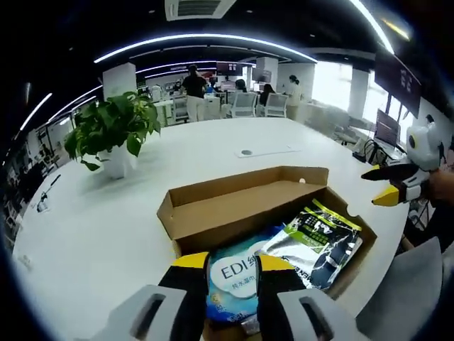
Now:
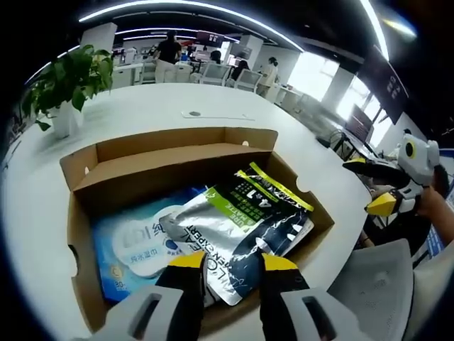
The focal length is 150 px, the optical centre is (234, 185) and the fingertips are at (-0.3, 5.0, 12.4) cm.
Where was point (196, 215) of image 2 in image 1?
[281, 247]
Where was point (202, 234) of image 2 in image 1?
[289, 259]
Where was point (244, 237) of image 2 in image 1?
[318, 257]
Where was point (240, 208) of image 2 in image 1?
[312, 237]
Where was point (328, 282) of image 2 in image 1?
[376, 283]
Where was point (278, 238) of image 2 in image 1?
[340, 254]
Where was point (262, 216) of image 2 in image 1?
[328, 240]
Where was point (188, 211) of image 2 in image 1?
[275, 244]
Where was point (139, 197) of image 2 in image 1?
[231, 238]
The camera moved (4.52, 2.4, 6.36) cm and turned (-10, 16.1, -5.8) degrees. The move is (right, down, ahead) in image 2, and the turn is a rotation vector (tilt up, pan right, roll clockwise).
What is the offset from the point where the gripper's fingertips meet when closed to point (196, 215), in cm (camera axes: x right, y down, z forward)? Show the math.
In image 1: (281, 247)
Lens distortion: too large to triangulate
Estimated depth ~ 16.1 cm
Right of the camera = (x - centre x) * depth / focal length = (196 - 234) * 16.1 / 150 = -4.1 cm
Down from the camera = (y - centre y) * depth / focal length = (215 - 185) * 16.1 / 150 = 3.2 cm
Offset = (right, down, depth) - fingertips = (-4.1, 3.2, 16.1) - (-0.3, 5.0, 12.4) = (-3.8, -1.8, 3.7) cm
Is that point where the fingertips would close? no
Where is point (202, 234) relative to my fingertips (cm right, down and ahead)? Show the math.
In image 1: (289, 259)
Lens distortion: too large to triangulate
Estimated depth ~ 14.5 cm
Right of the camera ~ -3.2 cm
Down from the camera ~ 4.9 cm
Offset = (right, down, depth) - fingertips = (-3.2, 4.9, 14.5) - (-0.3, 5.0, 12.4) = (-2.9, -0.1, 2.1) cm
Is that point where the fingertips would close? no
